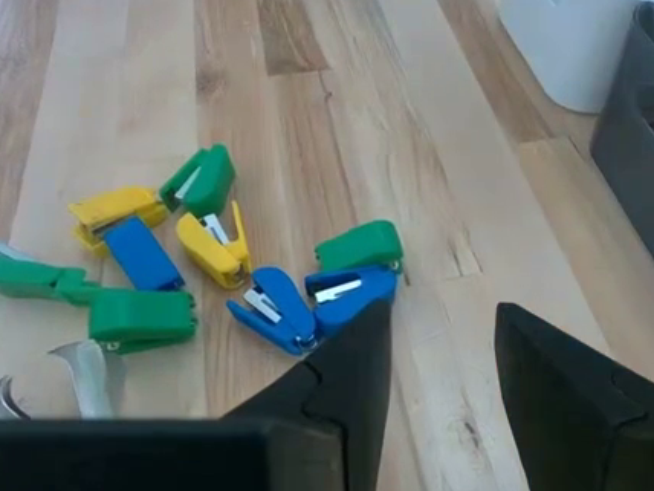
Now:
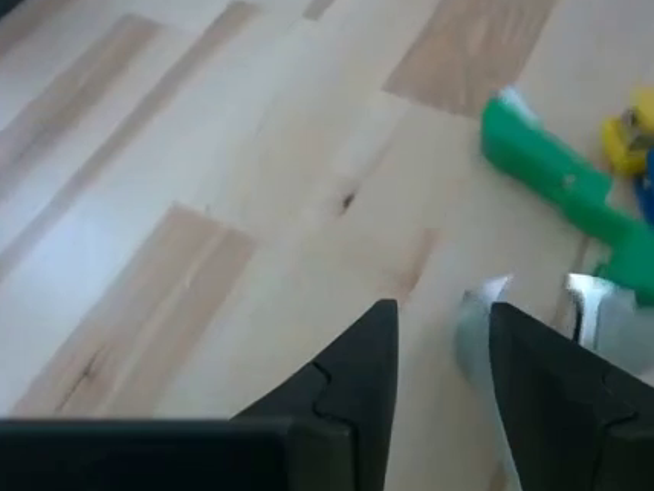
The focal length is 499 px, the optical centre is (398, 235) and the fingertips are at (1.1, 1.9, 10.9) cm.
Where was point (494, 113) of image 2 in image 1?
out of view
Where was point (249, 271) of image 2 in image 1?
out of view
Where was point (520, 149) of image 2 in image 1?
[10, 279]
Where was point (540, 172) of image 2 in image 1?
[35, 286]
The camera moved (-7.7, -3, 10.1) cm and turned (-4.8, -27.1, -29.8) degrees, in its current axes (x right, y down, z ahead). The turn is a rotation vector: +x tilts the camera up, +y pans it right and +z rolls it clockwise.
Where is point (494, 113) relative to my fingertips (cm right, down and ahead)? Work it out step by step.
Same point in image 1: out of view, so can't triangulate
Depth by eye ≈ 16.2 cm
Right of the camera = (x - centre x) · depth / focal length = (494 - 398) · 16.2 / 499 = 3.1 cm
Down from the camera = (y - centre y) · depth / focal length = (113 - 235) · 16.2 / 499 = -4.0 cm
From the fingertips = (right, down, depth) - fingertips = (3.1, -4.0, 16.2) - (1.1, 1.9, 10.9) = (2.0, -5.9, 5.3) cm
Between the fingers? no
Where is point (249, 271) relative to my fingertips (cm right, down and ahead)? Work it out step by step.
Same point in image 1: out of view, so can't triangulate
Depth by eye ≈ 15.7 cm
Right of the camera = (x - centre x) · depth / focal length = (249 - 398) · 15.7 / 499 = -4.7 cm
Down from the camera = (y - centre y) · depth / focal length = (271 - 235) · 15.7 / 499 = 1.1 cm
From the fingertips = (right, down, depth) - fingertips = (-4.7, 1.1, 15.7) - (1.1, 1.9, 10.9) = (-5.8, -0.8, 4.8) cm
Between the fingers? no
